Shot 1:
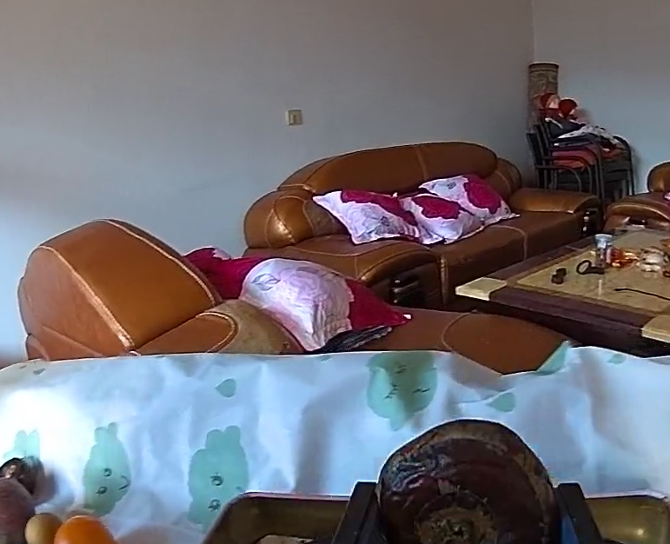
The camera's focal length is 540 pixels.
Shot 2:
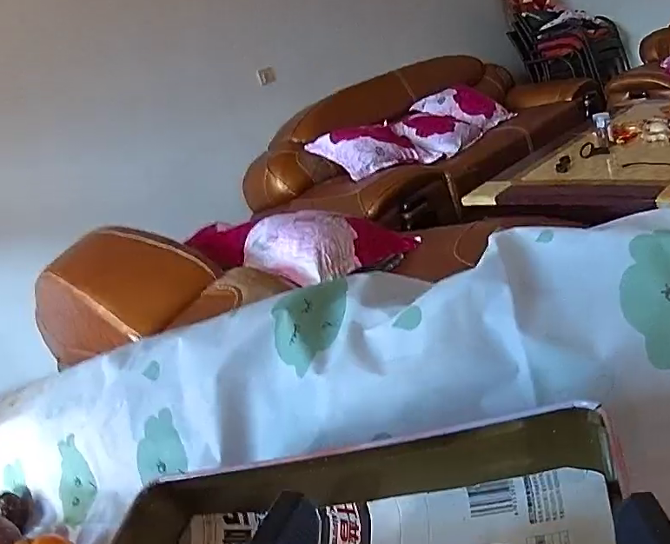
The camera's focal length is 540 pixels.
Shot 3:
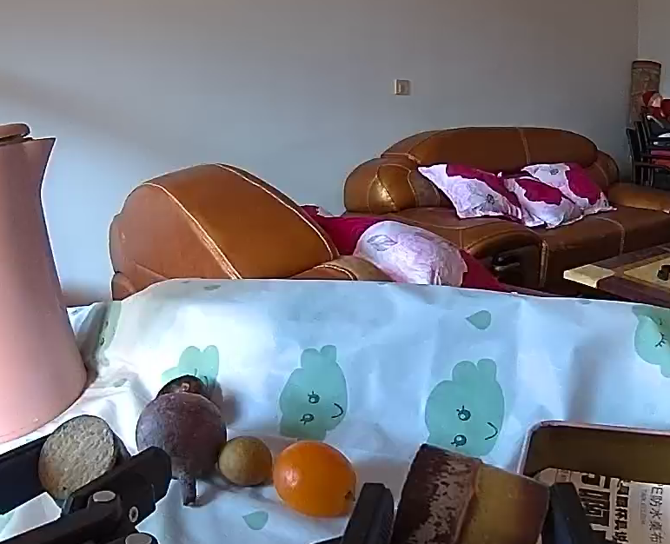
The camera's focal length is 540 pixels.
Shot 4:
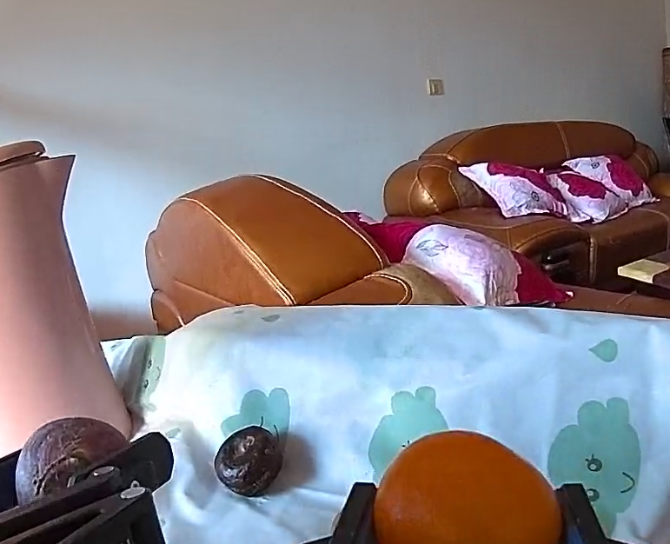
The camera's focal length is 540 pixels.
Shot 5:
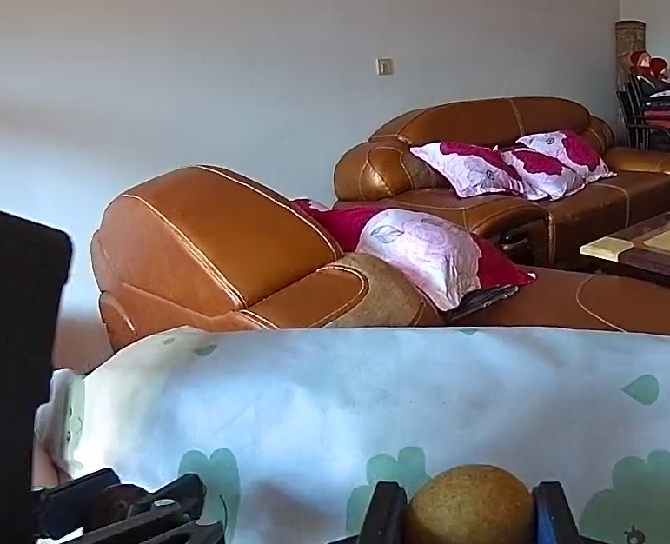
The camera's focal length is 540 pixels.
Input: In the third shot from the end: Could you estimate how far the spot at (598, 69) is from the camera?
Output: Along the camera's viewing axis, the spot at (598, 69) is 3.68 meters out.
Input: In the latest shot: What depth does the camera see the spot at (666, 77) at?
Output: The depth of the spot at (666, 77) is 3.42 meters.
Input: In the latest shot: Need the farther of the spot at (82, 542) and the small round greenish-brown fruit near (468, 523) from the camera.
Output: When the spot at (82, 542) and the small round greenish-brown fruit near (468, 523) are compared by camera distance, the farther is the spot at (82, 542).
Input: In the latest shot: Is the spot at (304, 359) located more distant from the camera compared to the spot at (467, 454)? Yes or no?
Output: yes
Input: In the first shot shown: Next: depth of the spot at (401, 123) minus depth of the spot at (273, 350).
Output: Measured from the camera, the spot at (401, 123) sits behind the spot at (273, 350) by 2.27 meters.
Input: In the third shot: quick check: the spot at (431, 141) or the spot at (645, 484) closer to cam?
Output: Between the spot at (431, 141) and the spot at (645, 484), the one more in the foreground is the spot at (645, 484).
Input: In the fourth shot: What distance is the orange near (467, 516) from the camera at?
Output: The depth of the orange near (467, 516) is 0.09 meters.
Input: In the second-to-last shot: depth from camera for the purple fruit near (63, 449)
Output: The estimated depth of the purple fruit near (63, 449) from the camera is 0.16 meters.
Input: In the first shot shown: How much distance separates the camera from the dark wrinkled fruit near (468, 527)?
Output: The z-distance from the camera to the dark wrinkled fruit near (468, 527) is 0.09 meters.
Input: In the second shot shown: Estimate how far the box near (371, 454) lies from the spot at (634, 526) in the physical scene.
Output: The direct distance between the spot at (634, 526) and the box near (371, 454) works out to 0.11 meters.
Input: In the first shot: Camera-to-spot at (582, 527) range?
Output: Looking through the camera, the spot at (582, 527) is about 0.08 meters away.
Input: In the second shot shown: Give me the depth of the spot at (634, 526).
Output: The camera sees the spot at (634, 526) at a depth of 0.08 meters.
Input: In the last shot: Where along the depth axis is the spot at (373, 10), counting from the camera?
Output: The spot at (373, 10) sits 2.61 meters from the camera.
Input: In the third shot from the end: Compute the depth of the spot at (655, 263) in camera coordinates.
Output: The camera's distance to the spot at (655, 263) comes out to 1.66 meters.
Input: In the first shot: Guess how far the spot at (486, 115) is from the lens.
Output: The spot at (486, 115) has a depth from the camera of 3.97 meters.
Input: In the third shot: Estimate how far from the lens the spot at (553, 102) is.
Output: Relative to the camera, the spot at (553, 102) sits at a depth of 3.47 meters.
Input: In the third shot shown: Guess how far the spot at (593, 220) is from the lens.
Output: The camera is separated from the spot at (593, 220) by 2.63 meters.
